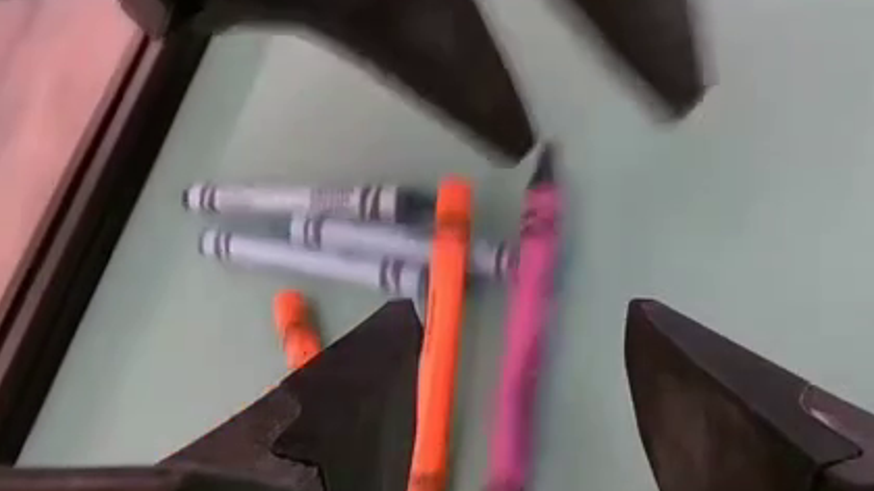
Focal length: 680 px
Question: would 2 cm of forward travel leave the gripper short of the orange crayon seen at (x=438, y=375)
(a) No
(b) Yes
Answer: b

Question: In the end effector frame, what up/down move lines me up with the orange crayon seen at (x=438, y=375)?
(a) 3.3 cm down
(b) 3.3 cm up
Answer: a

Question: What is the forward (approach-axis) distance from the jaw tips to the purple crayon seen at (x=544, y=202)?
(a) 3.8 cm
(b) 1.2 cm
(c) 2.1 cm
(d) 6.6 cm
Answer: d

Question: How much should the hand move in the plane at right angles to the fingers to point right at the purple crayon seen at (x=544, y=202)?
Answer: 1.1 cm right / 0.0 cm up

